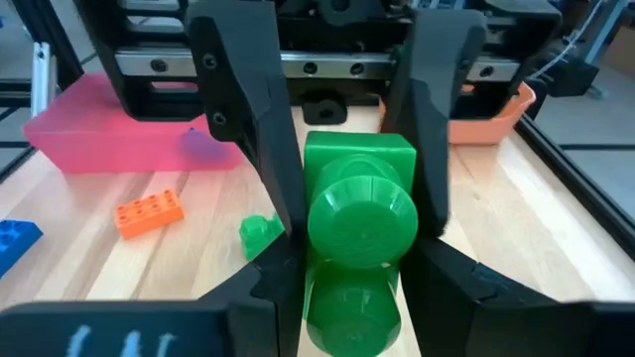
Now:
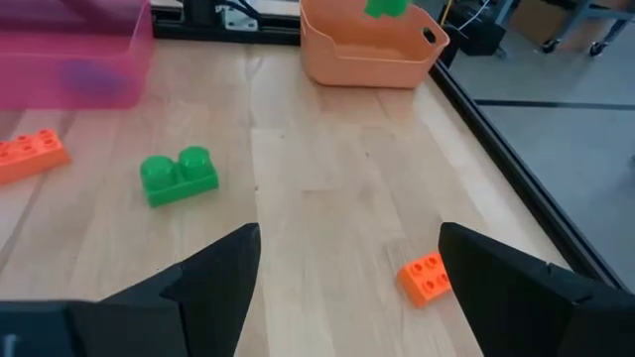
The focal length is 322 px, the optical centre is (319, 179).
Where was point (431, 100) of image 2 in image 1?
[516, 155]
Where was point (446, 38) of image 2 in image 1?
[532, 93]
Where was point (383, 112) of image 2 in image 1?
[465, 169]
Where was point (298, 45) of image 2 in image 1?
[376, 105]
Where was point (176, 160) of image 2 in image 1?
[270, 219]
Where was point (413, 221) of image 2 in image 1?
hidden
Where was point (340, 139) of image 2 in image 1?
hidden
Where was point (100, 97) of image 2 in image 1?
[209, 161]
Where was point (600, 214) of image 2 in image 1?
out of view
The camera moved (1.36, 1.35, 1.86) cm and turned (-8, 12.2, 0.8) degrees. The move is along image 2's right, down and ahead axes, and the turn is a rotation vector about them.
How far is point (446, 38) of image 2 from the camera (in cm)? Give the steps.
Same point in image 1: (532, 93)
Lens distortion: small
With the camera's turn undone = (532, 93) rotated by (8, -12.2, -0.8) degrees = (450, 53)
Parallax in y = 53 - 38 = 15 px
Pixels from centre = 53 - 179 = -126 px
Depth = (focal length · move down - pixels from centre · move ahead) / parallax = (322 · 1.35 - (-126) · 1.86) / 15 = (434.7 - (-234.36)) / 15 = 669.06 / 15 = 44.6 cm
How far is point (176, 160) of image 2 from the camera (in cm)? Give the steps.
Same point in image 1: (270, 219)
Lens distortion: small
With the camera's turn undone = (270, 219) rotated by (8, -12.2, -0.8) degrees = (197, 176)
Parallax in x = 197 - 176 = 21 px
Pixels from centre = 197 - 319 = -122 px
Depth = (focal length · move right - pixels from centre · move ahead) / parallax = (322 · 1.36 - (-122) · 1.86) / 21 = (437.92 - (-226.92)) / 21 = 664.84 / 21 = 31.7 cm
